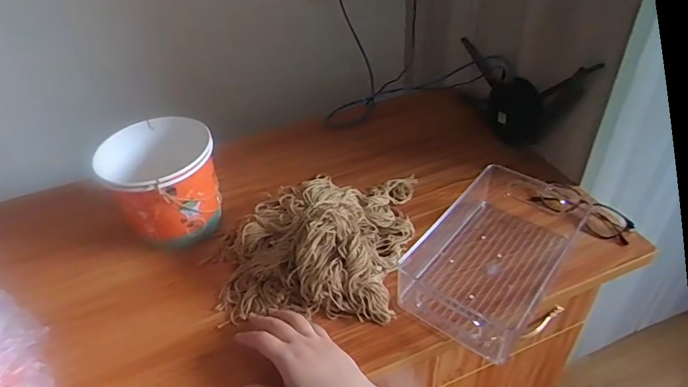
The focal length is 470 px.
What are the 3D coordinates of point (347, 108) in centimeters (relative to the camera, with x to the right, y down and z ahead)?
(0.8, -19.8, 109.8)

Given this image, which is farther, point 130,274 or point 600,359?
point 600,359

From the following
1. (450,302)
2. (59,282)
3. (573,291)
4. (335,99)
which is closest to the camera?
(450,302)

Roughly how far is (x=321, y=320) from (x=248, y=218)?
0.171 metres

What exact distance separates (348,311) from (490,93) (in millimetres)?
483

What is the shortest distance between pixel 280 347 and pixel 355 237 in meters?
0.157

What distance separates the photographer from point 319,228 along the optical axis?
58.7cm

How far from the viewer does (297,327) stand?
0.547 m

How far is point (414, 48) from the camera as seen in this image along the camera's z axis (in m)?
1.089

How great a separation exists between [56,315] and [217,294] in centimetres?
22.7

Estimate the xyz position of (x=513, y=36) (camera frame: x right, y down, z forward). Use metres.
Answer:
(0.296, -0.275, 0.826)

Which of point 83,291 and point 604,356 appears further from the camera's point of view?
point 604,356

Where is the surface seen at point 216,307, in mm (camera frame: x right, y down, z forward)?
(-167, 148, 617)

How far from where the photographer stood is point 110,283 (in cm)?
67.7

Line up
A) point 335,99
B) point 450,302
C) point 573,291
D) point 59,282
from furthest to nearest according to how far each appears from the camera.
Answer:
point 335,99
point 59,282
point 573,291
point 450,302

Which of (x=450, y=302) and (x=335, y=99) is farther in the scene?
(x=335, y=99)

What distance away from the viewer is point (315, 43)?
110.1 cm

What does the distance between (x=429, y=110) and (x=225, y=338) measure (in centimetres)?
60.5

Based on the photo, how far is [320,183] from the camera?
0.700m

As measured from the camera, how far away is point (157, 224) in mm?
657

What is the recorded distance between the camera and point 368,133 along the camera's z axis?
1102 millimetres

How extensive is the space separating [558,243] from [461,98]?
0.358m

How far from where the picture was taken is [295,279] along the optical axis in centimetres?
60.2
